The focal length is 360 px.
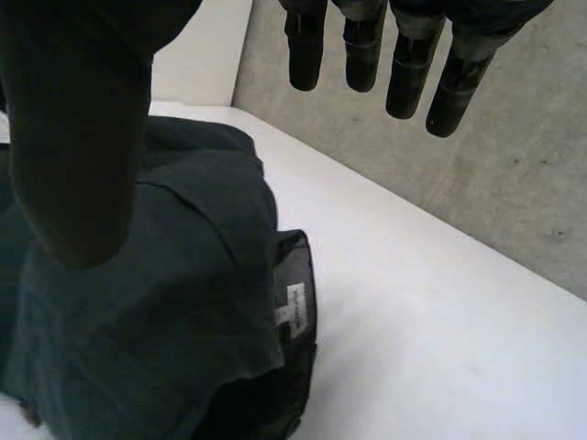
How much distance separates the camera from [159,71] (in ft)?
2.542

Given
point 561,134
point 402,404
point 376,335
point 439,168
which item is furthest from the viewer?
point 439,168

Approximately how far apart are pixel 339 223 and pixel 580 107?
1.296ft

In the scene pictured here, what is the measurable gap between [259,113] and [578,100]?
65.2 cm

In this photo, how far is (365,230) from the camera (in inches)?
21.70

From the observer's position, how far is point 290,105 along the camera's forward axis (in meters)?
0.864

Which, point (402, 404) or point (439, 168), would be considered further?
point (439, 168)

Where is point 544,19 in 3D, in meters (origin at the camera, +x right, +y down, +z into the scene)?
(0.380, -0.295, 0.535)

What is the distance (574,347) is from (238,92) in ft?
2.840

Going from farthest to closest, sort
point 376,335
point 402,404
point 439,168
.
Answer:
point 439,168, point 376,335, point 402,404

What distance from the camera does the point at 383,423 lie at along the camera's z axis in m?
0.278

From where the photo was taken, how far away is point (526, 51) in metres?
0.557

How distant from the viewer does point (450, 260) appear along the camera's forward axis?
21.54 inches

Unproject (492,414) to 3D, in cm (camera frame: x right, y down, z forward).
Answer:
(17.8, 17.4, 31.4)

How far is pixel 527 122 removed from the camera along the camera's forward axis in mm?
575

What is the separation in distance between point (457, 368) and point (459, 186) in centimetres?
40.0

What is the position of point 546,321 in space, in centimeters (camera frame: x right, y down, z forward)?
(34.2, 13.9, 47.8)

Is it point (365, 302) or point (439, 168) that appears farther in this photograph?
point (439, 168)

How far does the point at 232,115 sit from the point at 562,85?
2.162 feet

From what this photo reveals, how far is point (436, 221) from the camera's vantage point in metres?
0.676

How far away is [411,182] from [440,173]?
60 millimetres

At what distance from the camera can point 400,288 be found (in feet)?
1.452

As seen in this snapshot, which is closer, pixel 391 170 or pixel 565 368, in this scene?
pixel 565 368
